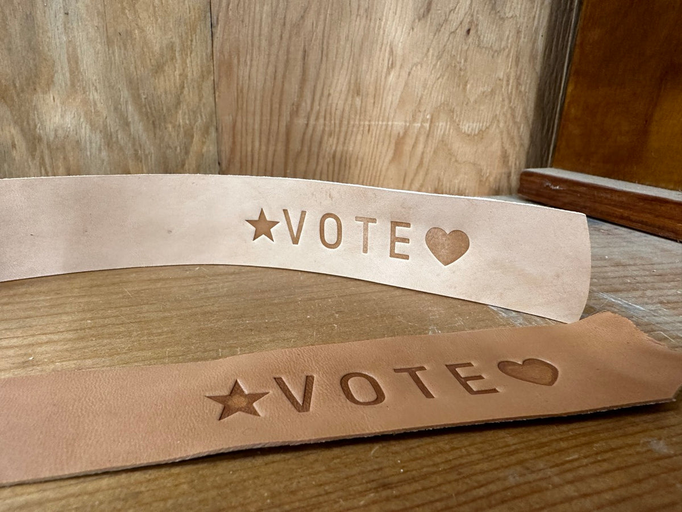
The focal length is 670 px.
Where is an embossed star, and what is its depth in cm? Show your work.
Location: (238, 401)
Opposite edges: (206, 397), (269, 392)
Apparent size = √((269 - 206)² + (397 - 392)²) = 63 px
Physical size ≈ 1.2 cm
Depth = focal length · physical size / apparent size = 670 · 1.2 / 63 = 12.8 cm
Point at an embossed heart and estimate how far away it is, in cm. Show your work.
Location: (531, 371)
Opposite edges: (497, 366), (558, 375)
Apparent size = √((558 - 497)² + (375 - 366)²) = 62 px
Physical size ≈ 1.3 cm
Depth = focal length · physical size / apparent size = 670 · 1.3 / 62 = 14.0 cm
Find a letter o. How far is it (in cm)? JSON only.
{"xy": [369, 380], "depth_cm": 13.9}
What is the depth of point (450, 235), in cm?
18.4
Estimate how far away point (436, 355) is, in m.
0.149
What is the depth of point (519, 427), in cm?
12.8
